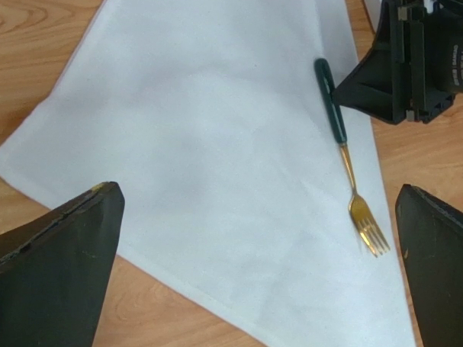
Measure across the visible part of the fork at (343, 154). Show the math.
Real size ≈ 19.7 cm
Opposite edges: (313, 64), (378, 256)
Apparent size = √((378 − 313)² + (256 − 64)²) = 203 px
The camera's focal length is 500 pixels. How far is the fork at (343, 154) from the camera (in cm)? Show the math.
Distance = focal length × real size / apparent size = 500 × 19.7 / 203 = 48.5 cm
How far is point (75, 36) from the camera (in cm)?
35.9
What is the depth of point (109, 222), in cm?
13.7
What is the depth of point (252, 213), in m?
0.42
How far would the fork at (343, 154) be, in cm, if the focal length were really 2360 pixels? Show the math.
Distance = focal length × real size / apparent size = 2360 × 19.7 / 203 = 229.0 cm
